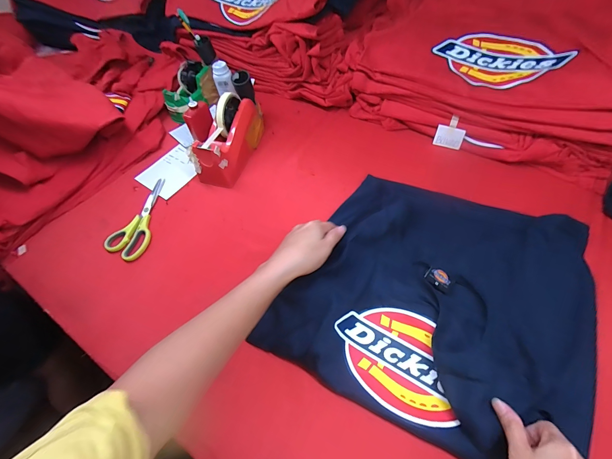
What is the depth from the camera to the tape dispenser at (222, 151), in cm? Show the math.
Edge pixels: (204, 102), (205, 183)
Physical span across the view ≈ 16.9 cm
Span in pixels = √((205 − 204)² + (183 − 102)²) = 81 px
Focal length ≈ 290 px
Distance = focal length × physical span ÷ span in pixels = 290 × 16.9 ÷ 81 = 60.5 cm
